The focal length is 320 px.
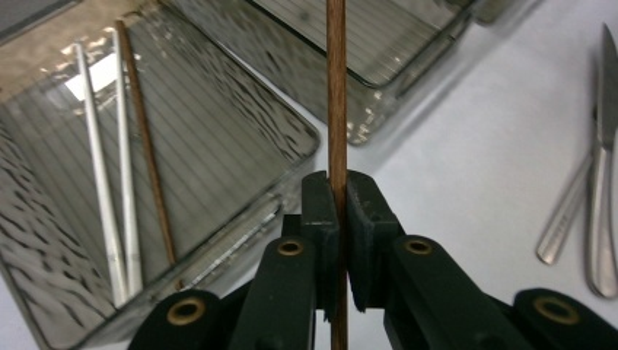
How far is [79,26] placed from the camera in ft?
0.92

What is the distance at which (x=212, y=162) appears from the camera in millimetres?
242

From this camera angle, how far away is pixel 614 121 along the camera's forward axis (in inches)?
9.50

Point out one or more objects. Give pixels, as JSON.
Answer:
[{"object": "brown wooden chopstick", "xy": [335, 95]}]

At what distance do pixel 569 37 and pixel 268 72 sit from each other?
283mm

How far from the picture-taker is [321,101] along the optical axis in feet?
0.76

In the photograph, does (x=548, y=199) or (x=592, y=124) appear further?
(x=592, y=124)

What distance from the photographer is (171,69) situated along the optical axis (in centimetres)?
27.5

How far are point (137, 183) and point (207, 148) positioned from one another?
0.06 m

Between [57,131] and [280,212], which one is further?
[57,131]

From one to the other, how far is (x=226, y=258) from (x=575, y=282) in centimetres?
23.1

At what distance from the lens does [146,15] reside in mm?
296

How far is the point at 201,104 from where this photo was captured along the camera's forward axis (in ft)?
0.86

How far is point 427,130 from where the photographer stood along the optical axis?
0.26 metres

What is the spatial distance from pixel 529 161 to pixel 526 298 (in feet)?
0.76

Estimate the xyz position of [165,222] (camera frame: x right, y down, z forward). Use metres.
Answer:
(-0.100, 0.034, 0.221)

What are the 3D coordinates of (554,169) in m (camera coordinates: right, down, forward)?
(0.192, -0.004, 0.243)

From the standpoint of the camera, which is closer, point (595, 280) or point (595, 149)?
point (595, 280)
